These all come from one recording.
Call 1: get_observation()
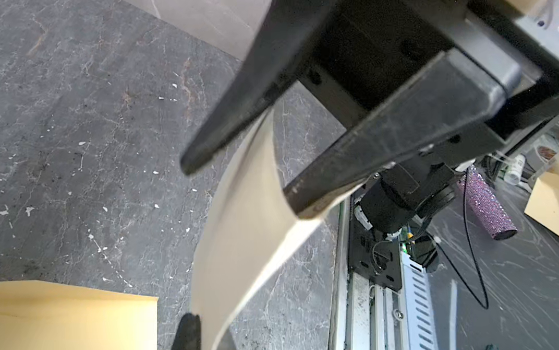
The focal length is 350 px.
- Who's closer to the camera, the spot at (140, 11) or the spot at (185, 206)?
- the spot at (185, 206)
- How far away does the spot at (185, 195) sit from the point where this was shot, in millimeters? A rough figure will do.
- 447 mm
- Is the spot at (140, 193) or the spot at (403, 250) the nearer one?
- the spot at (140, 193)
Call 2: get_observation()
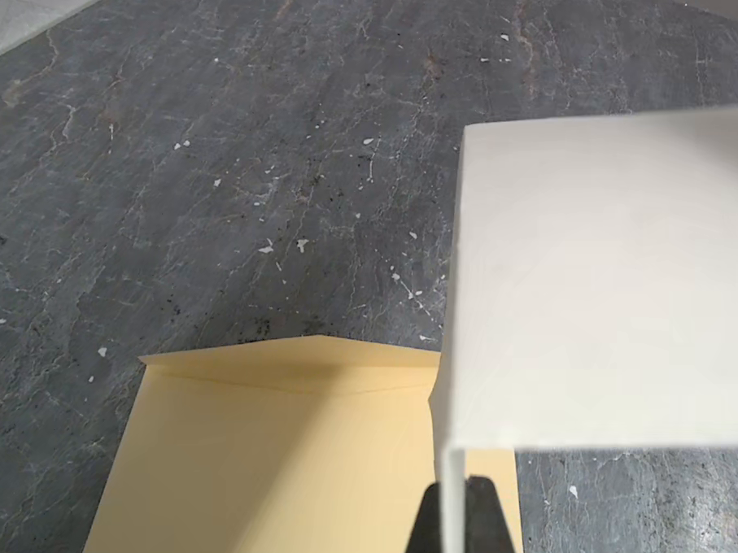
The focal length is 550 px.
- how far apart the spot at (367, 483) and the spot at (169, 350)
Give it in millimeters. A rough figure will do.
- 147 mm
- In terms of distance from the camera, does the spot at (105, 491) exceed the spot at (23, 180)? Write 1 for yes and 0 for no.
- 0
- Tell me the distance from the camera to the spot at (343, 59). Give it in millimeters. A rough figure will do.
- 526 mm
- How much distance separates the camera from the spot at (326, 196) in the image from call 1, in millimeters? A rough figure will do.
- 105 mm
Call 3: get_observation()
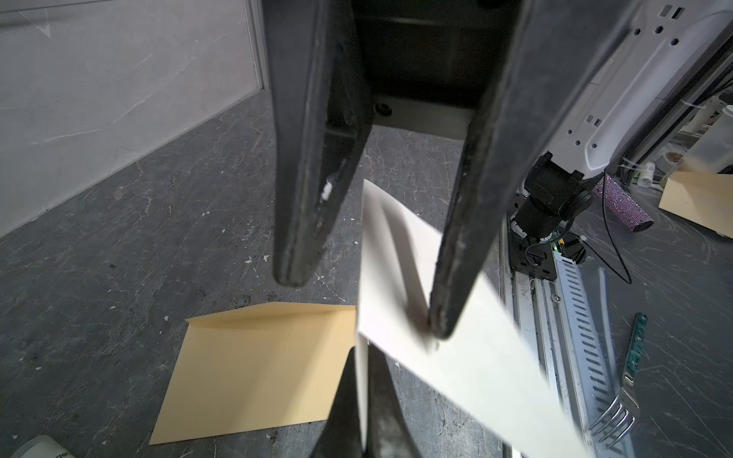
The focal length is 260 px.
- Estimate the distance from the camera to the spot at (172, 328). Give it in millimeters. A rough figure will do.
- 311 mm
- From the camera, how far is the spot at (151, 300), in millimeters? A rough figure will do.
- 330 mm
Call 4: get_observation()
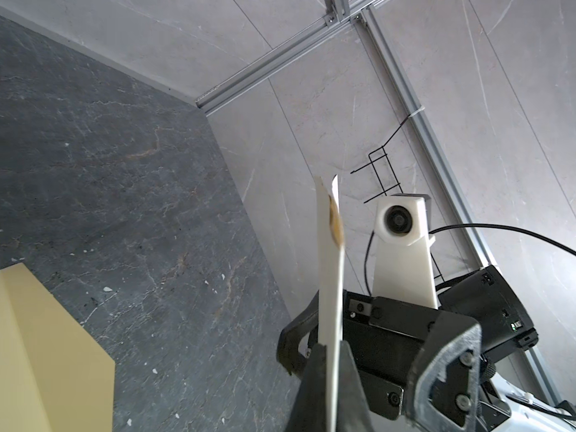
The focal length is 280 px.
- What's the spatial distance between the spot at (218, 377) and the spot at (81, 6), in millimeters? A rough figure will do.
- 542 mm
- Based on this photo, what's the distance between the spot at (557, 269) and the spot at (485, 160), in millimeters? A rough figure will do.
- 277 mm
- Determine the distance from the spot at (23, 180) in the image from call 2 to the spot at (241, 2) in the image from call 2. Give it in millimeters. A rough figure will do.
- 270 mm
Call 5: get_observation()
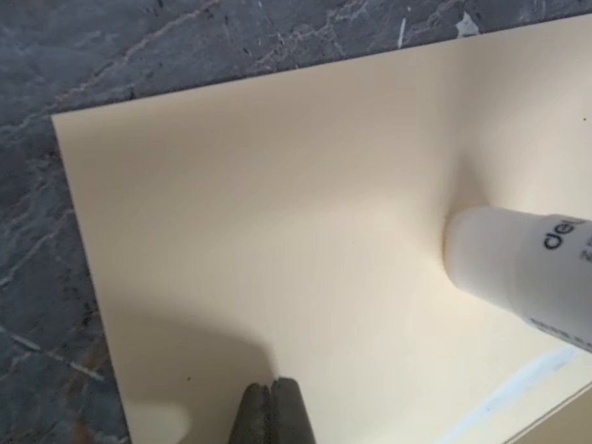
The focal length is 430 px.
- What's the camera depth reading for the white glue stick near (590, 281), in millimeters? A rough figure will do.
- 89 mm
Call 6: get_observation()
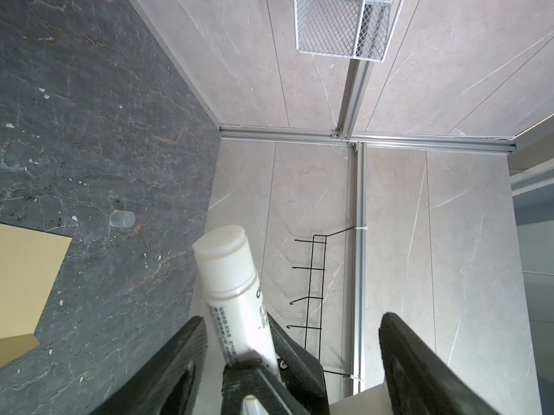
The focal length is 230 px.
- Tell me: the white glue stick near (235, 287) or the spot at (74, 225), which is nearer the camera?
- the white glue stick near (235, 287)
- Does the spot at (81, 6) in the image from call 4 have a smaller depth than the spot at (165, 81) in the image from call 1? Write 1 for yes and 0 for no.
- 1
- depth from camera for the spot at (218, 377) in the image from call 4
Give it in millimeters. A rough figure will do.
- 441 mm
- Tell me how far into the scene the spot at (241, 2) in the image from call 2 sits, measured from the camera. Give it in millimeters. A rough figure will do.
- 583 mm
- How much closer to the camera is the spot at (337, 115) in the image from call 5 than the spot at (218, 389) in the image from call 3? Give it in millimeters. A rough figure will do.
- 171 mm
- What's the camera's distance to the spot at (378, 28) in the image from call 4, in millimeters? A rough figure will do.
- 621 mm
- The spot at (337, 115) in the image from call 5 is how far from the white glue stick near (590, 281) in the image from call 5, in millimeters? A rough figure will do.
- 60 mm
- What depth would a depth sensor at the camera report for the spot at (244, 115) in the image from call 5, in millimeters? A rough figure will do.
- 94 mm
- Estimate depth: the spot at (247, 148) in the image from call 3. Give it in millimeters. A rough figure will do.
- 572 mm
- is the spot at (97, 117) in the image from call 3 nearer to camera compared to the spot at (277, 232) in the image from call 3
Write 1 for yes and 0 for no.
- 0
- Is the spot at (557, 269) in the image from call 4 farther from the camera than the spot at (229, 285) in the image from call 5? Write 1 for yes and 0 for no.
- 1
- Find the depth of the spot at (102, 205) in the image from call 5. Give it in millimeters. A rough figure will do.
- 83 mm
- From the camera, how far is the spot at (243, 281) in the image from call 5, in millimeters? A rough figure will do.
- 97 mm
